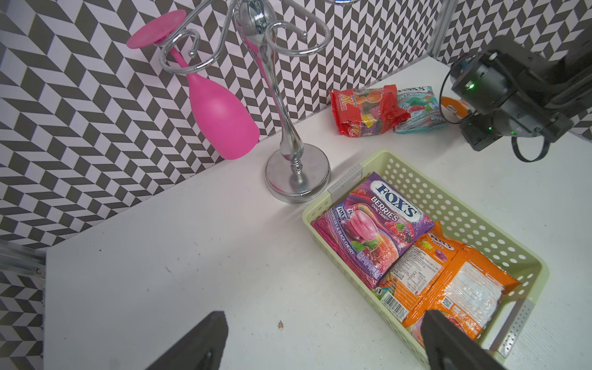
[INFO] lens-to-orange candy bag near <414, 274> distance: 302 mm
[INFO] the basket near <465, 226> fingertip range: 352 mm
[INFO] sideways move to the orange candy bag near <414, 274>: right by 145 mm
